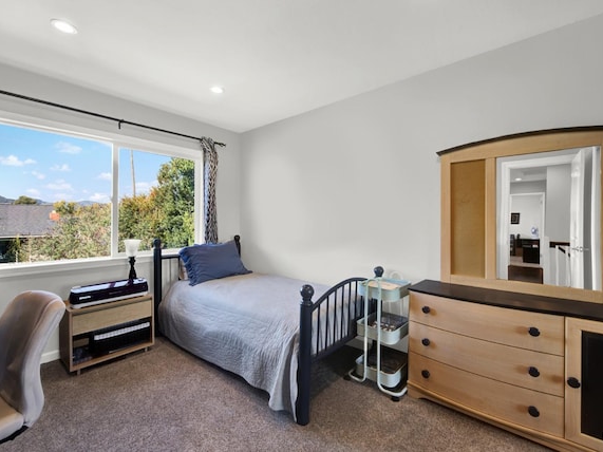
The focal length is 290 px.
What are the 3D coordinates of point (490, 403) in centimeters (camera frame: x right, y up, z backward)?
(115, -108, -176)

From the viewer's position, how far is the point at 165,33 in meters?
1.95

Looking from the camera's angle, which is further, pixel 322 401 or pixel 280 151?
pixel 280 151

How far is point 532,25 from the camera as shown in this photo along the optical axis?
1.88 m

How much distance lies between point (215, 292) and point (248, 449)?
1350 mm

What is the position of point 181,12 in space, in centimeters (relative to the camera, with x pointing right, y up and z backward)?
(-73, 130, -176)

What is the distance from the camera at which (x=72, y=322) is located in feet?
7.72

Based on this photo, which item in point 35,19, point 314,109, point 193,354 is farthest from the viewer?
point 314,109

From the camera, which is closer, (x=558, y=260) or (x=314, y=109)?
(x=558, y=260)

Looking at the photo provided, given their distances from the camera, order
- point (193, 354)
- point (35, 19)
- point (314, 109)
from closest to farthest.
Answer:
point (35, 19) → point (193, 354) → point (314, 109)

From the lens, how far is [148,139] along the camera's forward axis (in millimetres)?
3194

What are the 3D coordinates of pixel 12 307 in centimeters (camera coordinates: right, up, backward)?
(-149, -42, -150)

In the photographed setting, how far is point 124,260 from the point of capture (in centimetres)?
301

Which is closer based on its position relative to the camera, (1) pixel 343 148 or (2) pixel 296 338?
(2) pixel 296 338

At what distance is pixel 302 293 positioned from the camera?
181cm

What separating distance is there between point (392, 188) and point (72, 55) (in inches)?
109

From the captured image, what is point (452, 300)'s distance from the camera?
74.9 inches

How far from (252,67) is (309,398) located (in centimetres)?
255

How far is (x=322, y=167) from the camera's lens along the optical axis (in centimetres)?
315

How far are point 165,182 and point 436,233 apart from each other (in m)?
3.00

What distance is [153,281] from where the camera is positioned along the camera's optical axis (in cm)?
323

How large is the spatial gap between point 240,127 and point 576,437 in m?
4.05

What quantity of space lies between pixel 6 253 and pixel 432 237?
3585 mm
